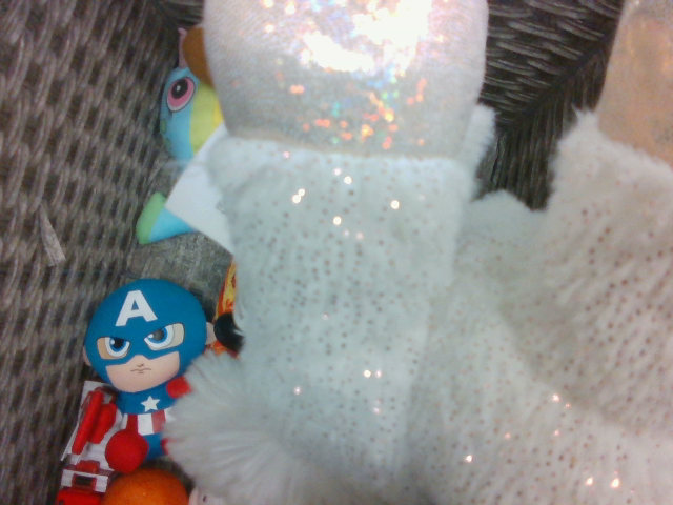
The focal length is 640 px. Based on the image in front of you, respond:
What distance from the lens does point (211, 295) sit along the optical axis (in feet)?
2.265

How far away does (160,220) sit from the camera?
672 mm

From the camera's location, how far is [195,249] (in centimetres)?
69.3

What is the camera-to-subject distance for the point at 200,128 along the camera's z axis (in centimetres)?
62.2

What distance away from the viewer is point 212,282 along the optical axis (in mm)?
691

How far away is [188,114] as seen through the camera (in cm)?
62.3
